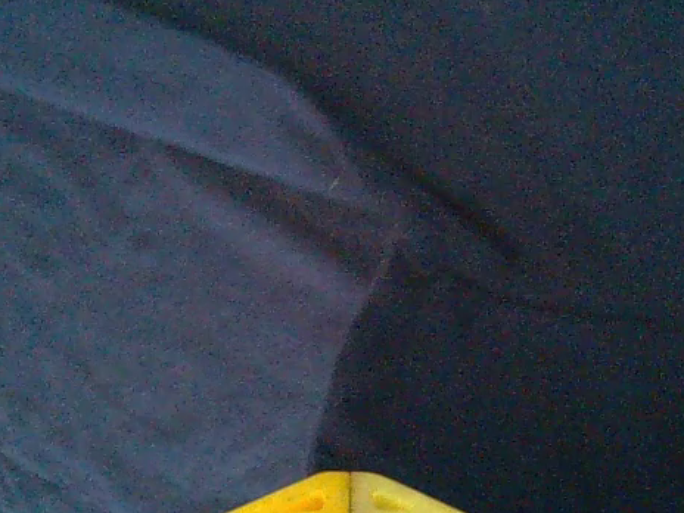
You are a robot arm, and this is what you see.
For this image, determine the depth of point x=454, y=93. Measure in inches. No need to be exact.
6 in
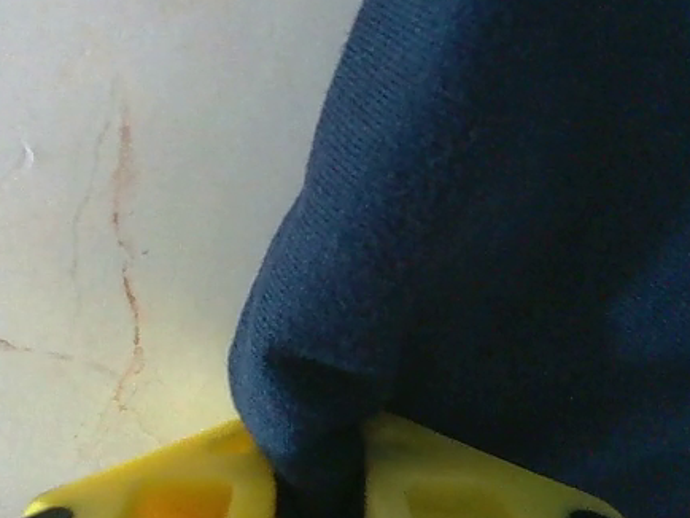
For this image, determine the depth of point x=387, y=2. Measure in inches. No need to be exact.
3 in
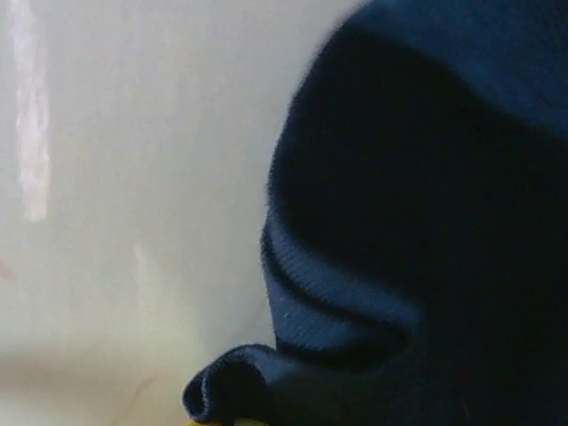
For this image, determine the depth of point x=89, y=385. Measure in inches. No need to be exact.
4 in
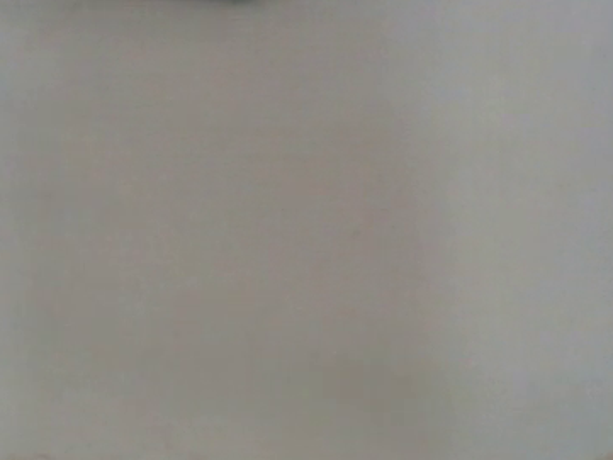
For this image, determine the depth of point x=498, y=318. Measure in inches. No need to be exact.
7 in
